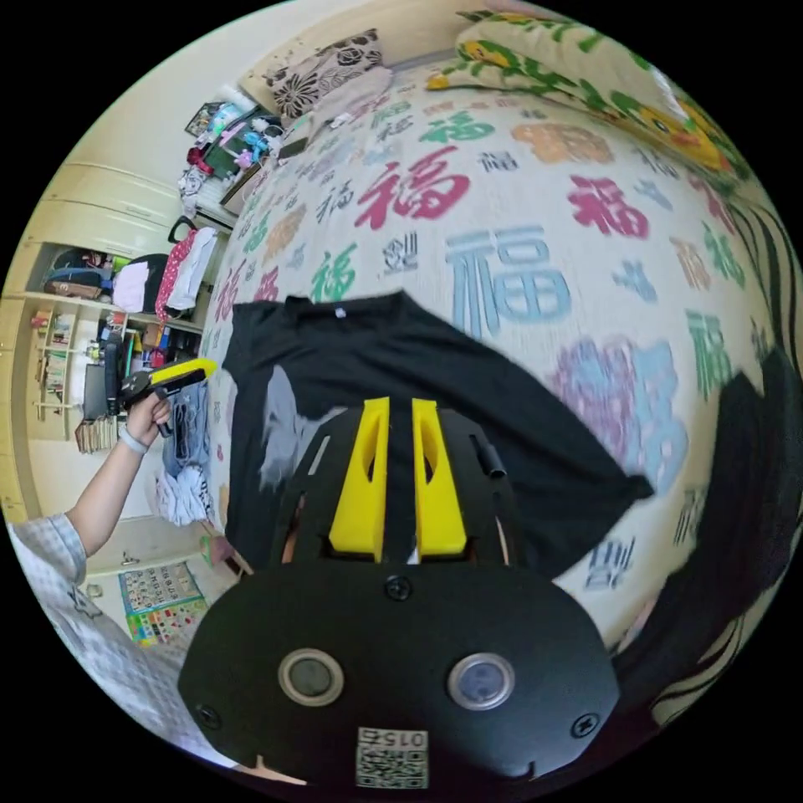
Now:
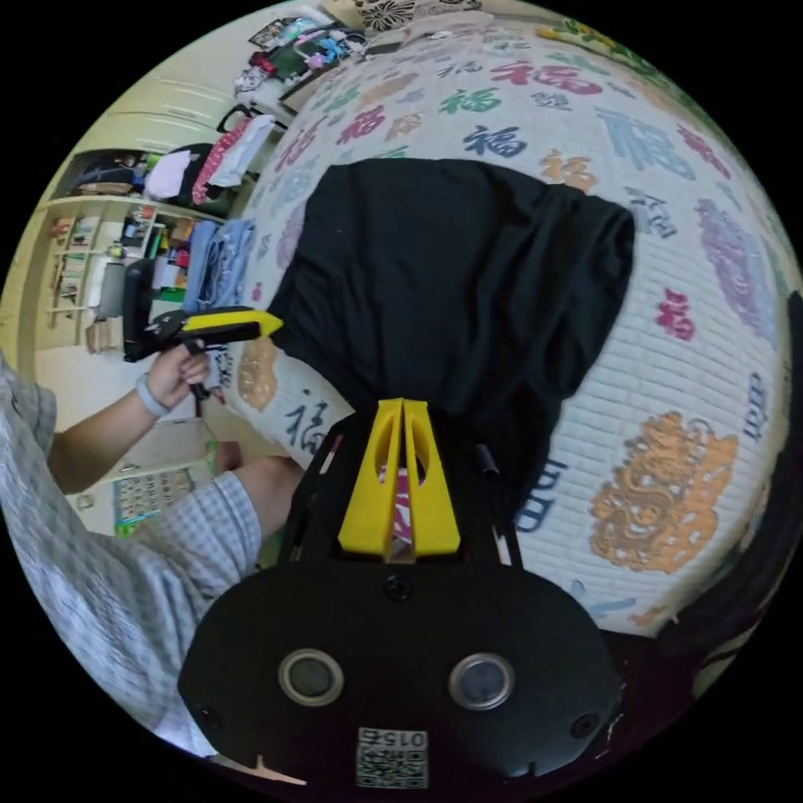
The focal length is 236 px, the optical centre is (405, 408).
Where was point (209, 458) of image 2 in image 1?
[205, 552]
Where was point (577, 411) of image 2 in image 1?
hidden
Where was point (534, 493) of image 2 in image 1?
hidden
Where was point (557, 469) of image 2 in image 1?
hidden
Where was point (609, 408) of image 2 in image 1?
hidden
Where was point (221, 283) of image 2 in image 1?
[191, 439]
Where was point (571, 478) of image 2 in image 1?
hidden
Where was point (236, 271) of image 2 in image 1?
[200, 427]
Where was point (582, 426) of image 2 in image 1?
hidden
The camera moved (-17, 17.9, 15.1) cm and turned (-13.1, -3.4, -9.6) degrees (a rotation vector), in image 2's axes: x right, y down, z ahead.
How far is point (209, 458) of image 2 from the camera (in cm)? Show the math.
Match in image 1: (205, 552)
Lens distortion: too large to triangulate
Depth by eye: about 153.7 cm
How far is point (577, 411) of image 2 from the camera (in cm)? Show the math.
Match in image 1: hidden, so can't triangulate
Depth by eye: about 18.5 cm
